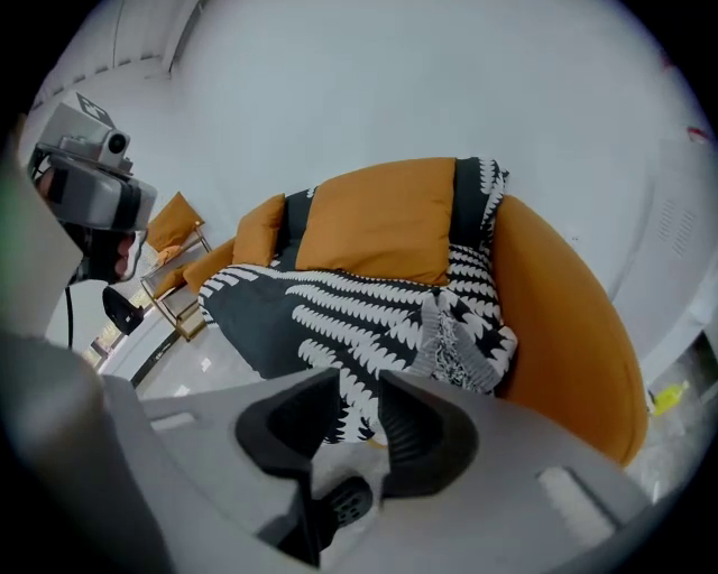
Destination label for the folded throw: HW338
Question: What's the depth of the big orange cushion at pixel (380, 219) in this frame? (in cm)
Answer: 42.8 centimetres

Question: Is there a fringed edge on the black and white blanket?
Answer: Yes, there is.

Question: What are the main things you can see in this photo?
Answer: A sofa, cushions, a patterned throw, and grippers.

Question: Between the big orange cushion at pixel (380, 219) and the surface at (206, 317), what's the distance? (in cm)
Answer: 116.5 centimetres

Question: Based on this photo, what's the distance between the surface at (459, 367) and the surface at (228, 277)? (in cm)
Answer: 108.7 centimetres

Question: farther from camera: the surface at (211, 234) than the surface at (452, 153)? Return a boolean.
Answer: True

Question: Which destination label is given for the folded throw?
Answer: The folded throw's destination label is HW338.

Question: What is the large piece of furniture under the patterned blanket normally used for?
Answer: It is normally used for sitting or lounging on.

